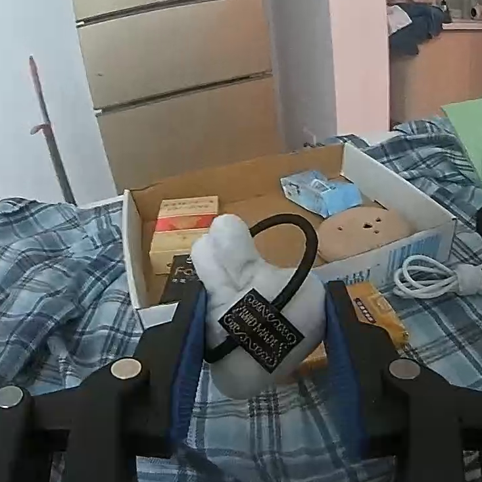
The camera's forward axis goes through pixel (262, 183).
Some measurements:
Give me the signed offset of the black tag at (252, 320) from the camera along each of the axes x right, y down, z forward, in centimetres.

(-0.3, 3.5, 10.3)

